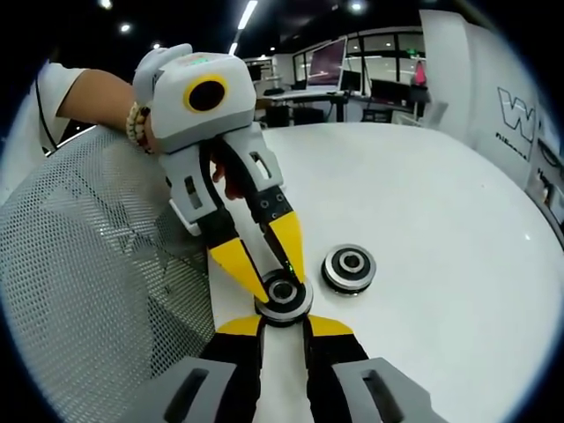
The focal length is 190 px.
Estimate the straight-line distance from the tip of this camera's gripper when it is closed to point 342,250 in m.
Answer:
0.06

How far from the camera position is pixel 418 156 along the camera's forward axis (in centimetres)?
35.9

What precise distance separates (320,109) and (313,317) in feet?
8.75

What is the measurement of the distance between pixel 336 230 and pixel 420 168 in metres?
0.28

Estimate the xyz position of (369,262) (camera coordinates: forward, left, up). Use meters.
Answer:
(0.137, -0.068, -0.031)

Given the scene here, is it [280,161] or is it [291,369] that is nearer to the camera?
[291,369]

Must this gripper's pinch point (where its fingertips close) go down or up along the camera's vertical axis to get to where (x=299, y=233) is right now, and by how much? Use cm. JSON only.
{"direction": "up", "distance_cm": 5.4}

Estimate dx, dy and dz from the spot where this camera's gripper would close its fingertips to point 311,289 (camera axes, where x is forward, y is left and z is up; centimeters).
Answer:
(0.3, -1.6, 1.4)

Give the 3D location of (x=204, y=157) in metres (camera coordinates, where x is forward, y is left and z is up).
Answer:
(0.134, 0.065, 0.053)

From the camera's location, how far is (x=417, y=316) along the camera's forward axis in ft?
0.37

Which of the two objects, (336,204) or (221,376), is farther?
(336,204)

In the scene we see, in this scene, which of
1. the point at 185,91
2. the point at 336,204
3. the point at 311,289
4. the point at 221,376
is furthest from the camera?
the point at 336,204

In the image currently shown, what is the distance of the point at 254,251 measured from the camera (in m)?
0.18

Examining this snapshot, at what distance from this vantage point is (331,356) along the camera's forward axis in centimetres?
6.2

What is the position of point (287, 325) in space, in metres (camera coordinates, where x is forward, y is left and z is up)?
(0.121, -0.002, -0.074)

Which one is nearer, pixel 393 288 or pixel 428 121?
pixel 393 288

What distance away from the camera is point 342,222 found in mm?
201

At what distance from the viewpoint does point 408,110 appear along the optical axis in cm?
159.0

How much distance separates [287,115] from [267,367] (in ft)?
12.29

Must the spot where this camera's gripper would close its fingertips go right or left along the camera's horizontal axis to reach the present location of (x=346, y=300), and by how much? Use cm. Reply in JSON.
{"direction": "right", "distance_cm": 4.6}

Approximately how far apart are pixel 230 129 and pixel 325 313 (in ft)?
0.52

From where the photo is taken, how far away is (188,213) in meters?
0.11

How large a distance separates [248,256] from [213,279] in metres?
0.07

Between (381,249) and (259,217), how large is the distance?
12.5 cm

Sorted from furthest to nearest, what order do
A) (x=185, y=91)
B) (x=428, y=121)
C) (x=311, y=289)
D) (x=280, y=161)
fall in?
(x=428, y=121), (x=280, y=161), (x=311, y=289), (x=185, y=91)

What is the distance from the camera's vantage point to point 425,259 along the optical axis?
152 mm

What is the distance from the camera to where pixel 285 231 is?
0.407 ft
